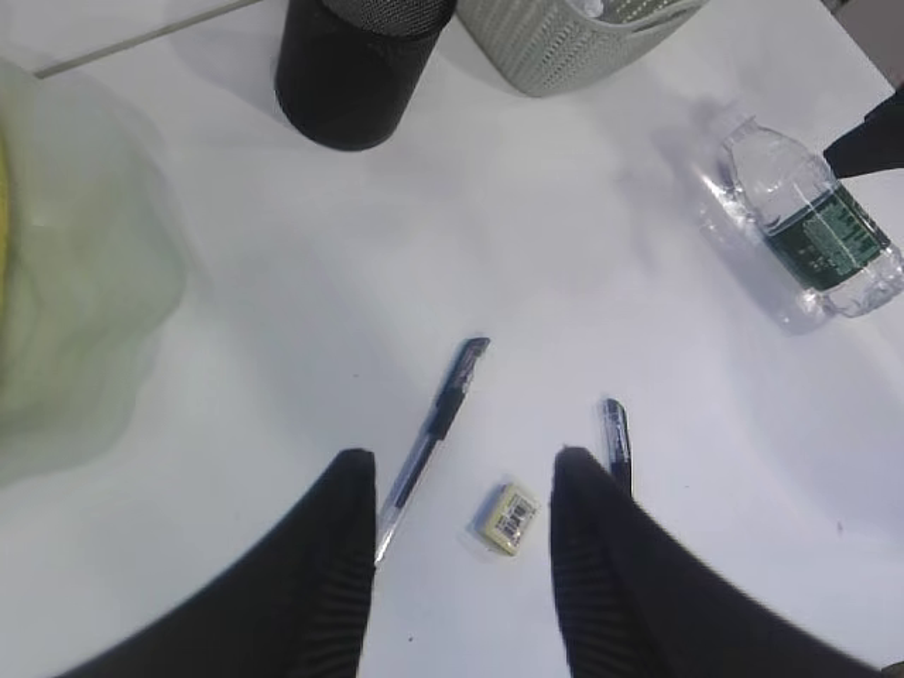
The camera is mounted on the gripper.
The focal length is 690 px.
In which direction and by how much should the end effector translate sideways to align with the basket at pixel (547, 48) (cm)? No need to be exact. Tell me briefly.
Roughly 5 cm to the right.
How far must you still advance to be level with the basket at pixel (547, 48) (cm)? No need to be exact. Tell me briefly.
36 cm along the approach axis.
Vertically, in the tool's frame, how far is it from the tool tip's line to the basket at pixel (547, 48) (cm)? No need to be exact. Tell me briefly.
Roughly 7 cm up.
